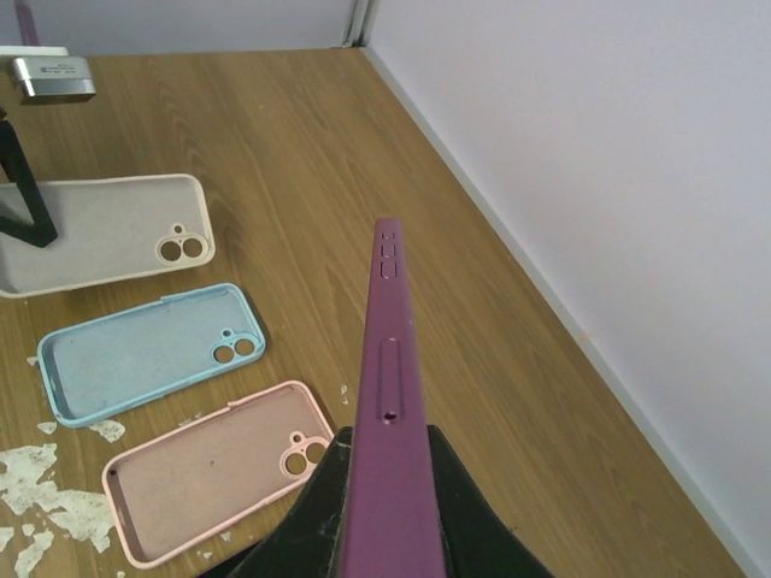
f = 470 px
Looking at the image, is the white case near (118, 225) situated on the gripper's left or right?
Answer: Left.
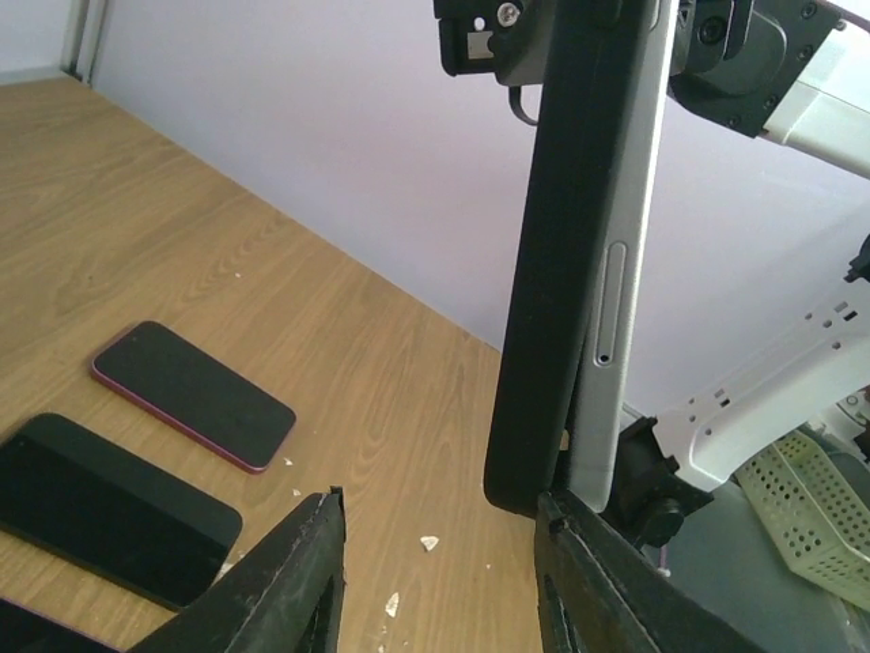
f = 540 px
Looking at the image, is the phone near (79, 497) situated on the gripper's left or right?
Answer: Left.
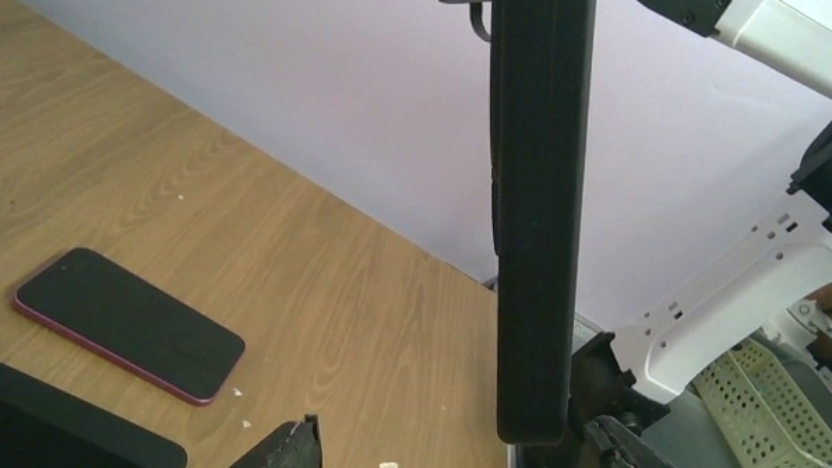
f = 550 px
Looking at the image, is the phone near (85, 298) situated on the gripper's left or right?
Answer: Left.
